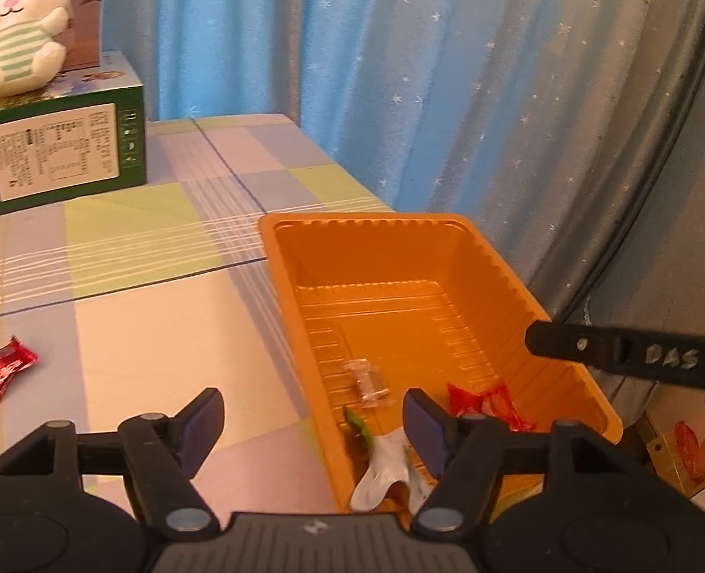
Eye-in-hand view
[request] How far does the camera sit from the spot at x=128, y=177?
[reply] Maybe 45.2 centimetres.
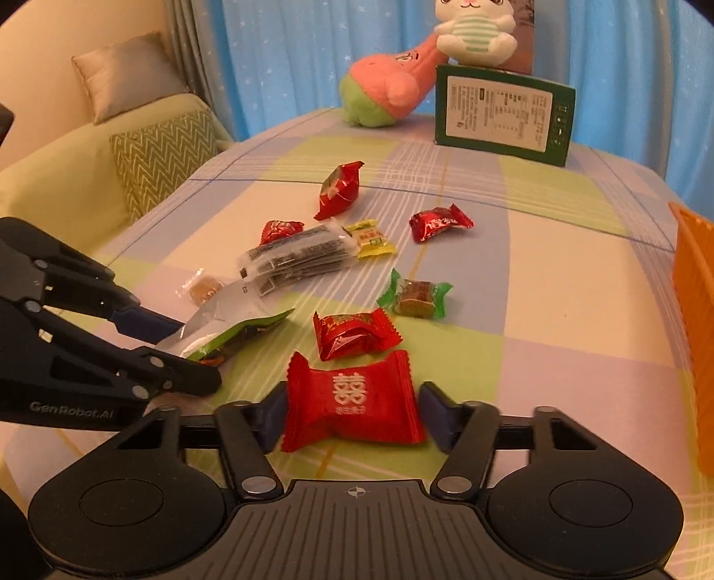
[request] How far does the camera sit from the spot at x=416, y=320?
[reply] Maybe 20.8 centimetres.
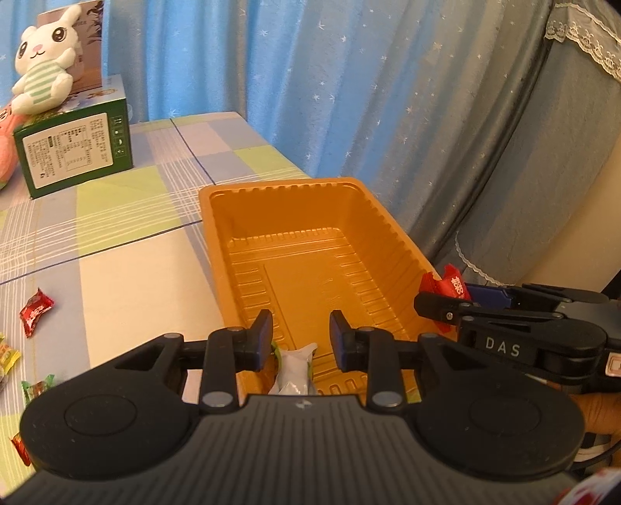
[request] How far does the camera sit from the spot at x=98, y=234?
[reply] Maybe 31.0 centimetres.
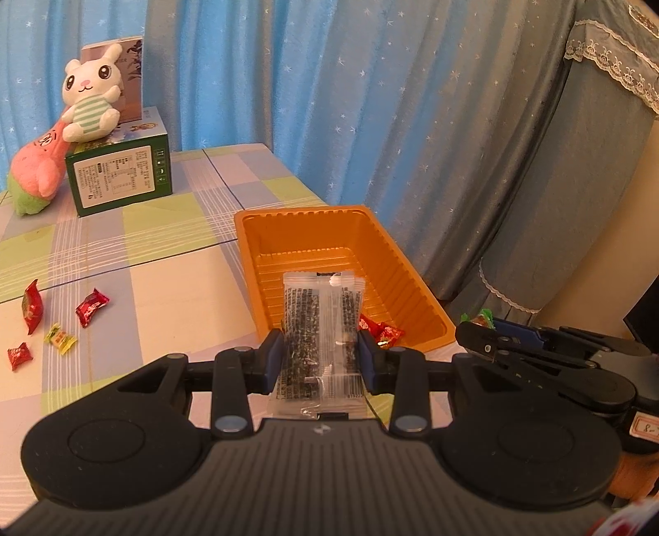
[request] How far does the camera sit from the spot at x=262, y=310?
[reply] Maybe 30.7 centimetres.
